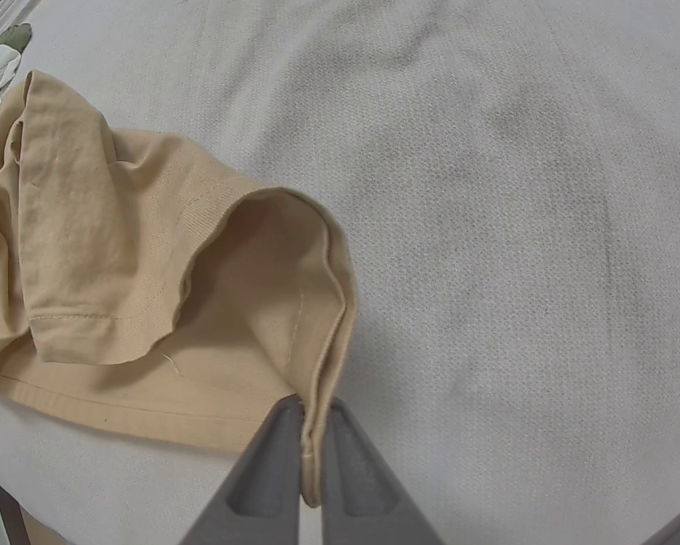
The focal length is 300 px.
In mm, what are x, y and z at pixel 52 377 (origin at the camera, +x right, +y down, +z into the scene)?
(-174, 71, 135)

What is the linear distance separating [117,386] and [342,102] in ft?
0.602

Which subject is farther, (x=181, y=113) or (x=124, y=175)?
(x=181, y=113)

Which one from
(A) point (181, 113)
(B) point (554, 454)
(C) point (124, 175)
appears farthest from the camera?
(A) point (181, 113)

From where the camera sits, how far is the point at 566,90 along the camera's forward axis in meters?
0.119

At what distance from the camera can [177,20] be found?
170 mm

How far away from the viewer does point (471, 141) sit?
12.5cm

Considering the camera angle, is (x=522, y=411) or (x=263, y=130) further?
(x=263, y=130)

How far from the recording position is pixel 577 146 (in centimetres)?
11.6

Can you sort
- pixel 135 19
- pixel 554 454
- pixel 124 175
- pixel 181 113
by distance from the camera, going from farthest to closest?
pixel 135 19 → pixel 181 113 → pixel 124 175 → pixel 554 454

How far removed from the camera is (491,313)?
0.390 ft

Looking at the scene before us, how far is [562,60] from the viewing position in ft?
0.395

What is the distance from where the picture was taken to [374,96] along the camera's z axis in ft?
0.439

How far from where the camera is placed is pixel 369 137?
5.20 inches

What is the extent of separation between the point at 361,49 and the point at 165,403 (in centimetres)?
20.3

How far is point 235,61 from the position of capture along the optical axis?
15.3 centimetres

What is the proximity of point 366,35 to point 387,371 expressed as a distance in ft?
0.558

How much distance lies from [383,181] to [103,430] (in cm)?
19.6

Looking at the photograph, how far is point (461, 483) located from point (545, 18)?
0.803 feet

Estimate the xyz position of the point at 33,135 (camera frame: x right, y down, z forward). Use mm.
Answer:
(-162, -69, 103)

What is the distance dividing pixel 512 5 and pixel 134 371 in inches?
11.42

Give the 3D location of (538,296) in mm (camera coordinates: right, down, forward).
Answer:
(83, 12, 116)

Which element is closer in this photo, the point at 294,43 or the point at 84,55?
the point at 294,43
